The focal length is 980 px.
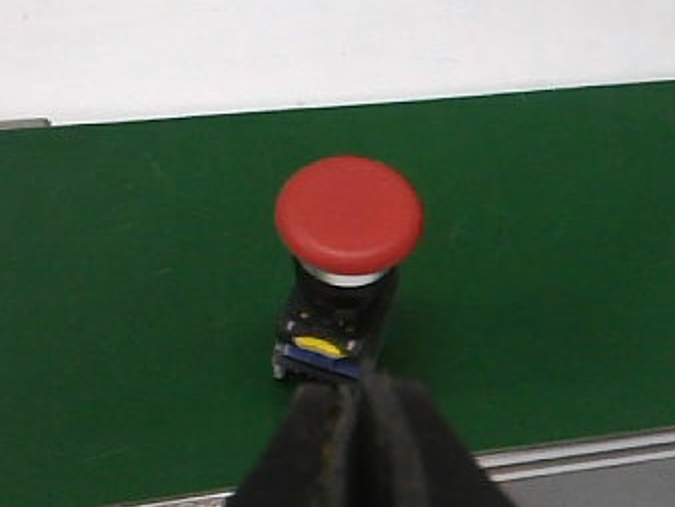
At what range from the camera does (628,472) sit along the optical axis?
1.061ft

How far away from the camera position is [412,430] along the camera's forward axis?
0.103 meters

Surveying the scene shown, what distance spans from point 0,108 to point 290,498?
1.335 feet

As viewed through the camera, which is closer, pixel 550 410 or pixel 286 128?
pixel 550 410

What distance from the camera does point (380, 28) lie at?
505 millimetres

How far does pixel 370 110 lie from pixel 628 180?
0.101m

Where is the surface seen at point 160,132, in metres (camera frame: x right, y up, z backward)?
(-0.066, 0.045, -0.365)

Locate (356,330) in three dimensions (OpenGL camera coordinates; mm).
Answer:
(5, -22, -283)

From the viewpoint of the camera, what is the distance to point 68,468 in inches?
11.34

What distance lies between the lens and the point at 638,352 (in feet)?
1.059

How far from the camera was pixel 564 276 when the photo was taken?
0.339 meters

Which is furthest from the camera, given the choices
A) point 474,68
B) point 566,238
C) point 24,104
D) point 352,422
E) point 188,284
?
point 474,68

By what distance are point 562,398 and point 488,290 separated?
0.045m

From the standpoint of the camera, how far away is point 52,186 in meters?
0.348

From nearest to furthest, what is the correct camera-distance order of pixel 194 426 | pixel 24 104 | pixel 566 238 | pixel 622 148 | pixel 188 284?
pixel 194 426 < pixel 188 284 < pixel 566 238 < pixel 622 148 < pixel 24 104

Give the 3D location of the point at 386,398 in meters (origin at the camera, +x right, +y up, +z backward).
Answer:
(0.006, -0.017, -0.112)

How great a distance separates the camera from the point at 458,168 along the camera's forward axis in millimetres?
365

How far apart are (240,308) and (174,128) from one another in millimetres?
83

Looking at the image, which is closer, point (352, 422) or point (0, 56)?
point (352, 422)

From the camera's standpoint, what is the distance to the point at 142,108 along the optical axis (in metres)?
0.462

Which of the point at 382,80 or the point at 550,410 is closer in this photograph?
the point at 550,410

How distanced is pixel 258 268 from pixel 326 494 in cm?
24.4

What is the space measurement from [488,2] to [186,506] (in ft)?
1.116
